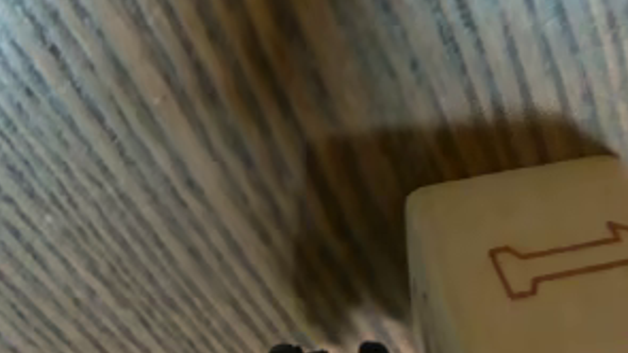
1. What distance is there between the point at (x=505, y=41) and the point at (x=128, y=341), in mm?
About 67 millimeters.
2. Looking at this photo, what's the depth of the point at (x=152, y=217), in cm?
About 8.9 centimeters.
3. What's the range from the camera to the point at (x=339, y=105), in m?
About 0.081 meters.
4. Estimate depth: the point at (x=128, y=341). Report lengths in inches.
About 4.0 inches.
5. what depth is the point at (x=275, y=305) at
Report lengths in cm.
About 10.1 centimeters.
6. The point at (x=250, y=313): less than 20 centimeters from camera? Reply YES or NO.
YES.
